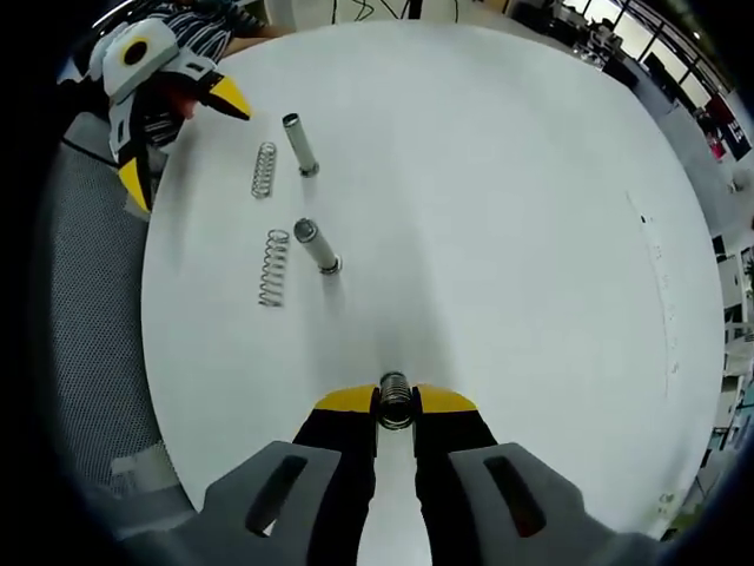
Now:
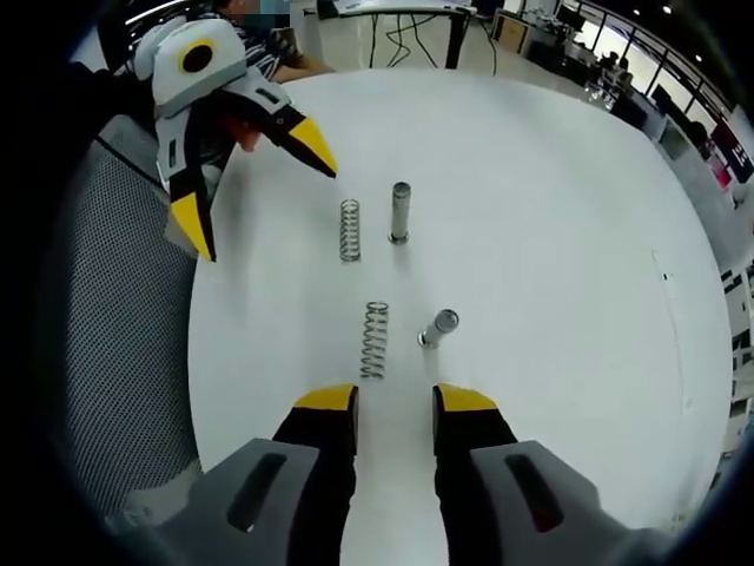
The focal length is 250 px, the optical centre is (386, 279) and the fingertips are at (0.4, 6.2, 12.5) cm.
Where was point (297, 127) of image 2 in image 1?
[217, 86]
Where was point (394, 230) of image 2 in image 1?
[301, 163]
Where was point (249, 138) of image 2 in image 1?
[187, 106]
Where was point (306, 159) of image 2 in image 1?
[227, 111]
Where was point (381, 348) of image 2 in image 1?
[279, 275]
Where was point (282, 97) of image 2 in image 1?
[206, 65]
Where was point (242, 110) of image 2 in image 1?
[177, 83]
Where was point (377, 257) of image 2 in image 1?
[286, 191]
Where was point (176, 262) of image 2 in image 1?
[132, 231]
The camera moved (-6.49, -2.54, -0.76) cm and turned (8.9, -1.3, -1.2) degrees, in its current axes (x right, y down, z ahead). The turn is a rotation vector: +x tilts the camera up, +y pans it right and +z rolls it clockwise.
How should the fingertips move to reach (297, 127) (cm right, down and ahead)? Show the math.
Match in image 1: (217, 86)
Lens distortion: too large to triangulate
Estimated depth ≈ 14.9 cm
Right of the camera ≈ -6.4 cm
Down from the camera ≈ -11.0 cm
From the fingertips = (right, down, depth) − fingertips = (-6.4, -11.0, 14.9) − (0.4, 6.2, 12.5) = (-6.8, -17.2, 2.4) cm
If I closed now, would that point be between the fingertips? no
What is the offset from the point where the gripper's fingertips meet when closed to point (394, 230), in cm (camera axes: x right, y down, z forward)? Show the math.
Match in image 1: (301, 163)
Lens distortion: too large to triangulate
Estimated depth ≈ 18.8 cm
Right of the camera = (x − centre x) × depth ÷ focal length = (394 − 386) × 18.8 ÷ 250 = 0.6 cm
Down from the camera = (y − centre y) × depth ÷ focal length = (230 − 279) × 18.8 ÷ 250 = -3.7 cm
From the fingertips = (right, down, depth) − fingertips = (0.6, -3.7, 18.8) − (0.4, 6.2, 12.5) = (0.2, -9.9, 6.3) cm
If I closed now, would that point be between the fingertips? no
